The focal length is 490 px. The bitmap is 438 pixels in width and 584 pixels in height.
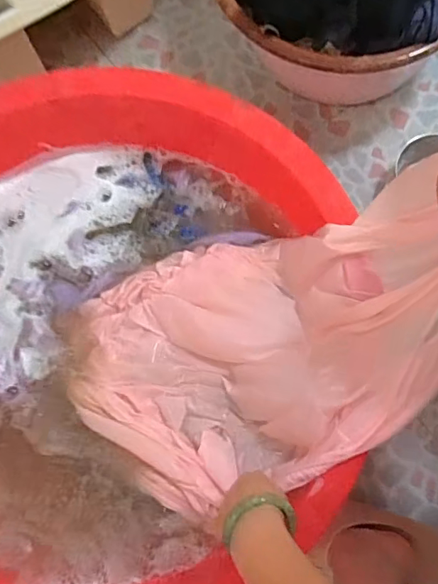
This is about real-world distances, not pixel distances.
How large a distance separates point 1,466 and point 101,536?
154mm

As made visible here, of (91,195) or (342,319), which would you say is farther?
(91,195)

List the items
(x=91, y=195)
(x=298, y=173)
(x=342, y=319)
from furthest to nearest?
(x=91, y=195), (x=298, y=173), (x=342, y=319)

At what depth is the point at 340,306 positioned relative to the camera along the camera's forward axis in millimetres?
564

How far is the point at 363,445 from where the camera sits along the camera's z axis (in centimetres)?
48.3

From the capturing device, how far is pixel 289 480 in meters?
0.52

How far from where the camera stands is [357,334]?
0.54 metres

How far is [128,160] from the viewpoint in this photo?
2.536 feet

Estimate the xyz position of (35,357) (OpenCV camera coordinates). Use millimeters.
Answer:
(-229, 90, 687)

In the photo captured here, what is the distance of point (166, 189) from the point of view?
2.483ft

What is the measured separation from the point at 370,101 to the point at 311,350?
18.81 inches

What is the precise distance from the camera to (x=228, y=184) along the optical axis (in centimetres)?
73.9

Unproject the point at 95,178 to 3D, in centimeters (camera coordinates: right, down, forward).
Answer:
(-16.7, -15.9, 76.9)

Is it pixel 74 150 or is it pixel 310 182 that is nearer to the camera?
pixel 310 182

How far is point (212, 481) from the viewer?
602 mm

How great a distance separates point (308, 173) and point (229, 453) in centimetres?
36.5

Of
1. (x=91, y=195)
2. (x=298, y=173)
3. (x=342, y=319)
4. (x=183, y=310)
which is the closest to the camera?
(x=342, y=319)

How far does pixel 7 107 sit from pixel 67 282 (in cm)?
22.6

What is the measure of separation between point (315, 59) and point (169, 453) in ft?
1.83

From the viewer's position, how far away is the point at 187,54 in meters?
0.92

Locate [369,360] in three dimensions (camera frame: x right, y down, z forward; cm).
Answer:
(16.9, 7.7, 51.8)

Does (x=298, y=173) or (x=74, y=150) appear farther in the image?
(x=74, y=150)

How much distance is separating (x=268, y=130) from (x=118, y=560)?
22.10 inches
